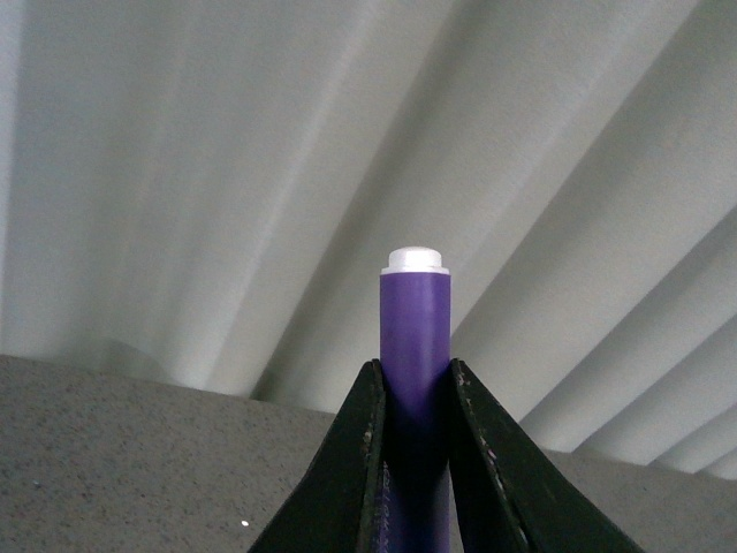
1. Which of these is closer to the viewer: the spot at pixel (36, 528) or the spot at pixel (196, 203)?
The spot at pixel (36, 528) is nearer.
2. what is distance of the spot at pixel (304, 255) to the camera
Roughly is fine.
That's 35cm.
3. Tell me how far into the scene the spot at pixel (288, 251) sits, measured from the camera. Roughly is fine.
The depth is 34cm.
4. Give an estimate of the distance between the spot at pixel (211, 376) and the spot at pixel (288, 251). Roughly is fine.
14cm
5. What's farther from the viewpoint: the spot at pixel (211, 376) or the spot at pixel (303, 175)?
The spot at pixel (211, 376) is farther.
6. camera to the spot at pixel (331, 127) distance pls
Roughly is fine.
It's roughly 28cm from the lens.
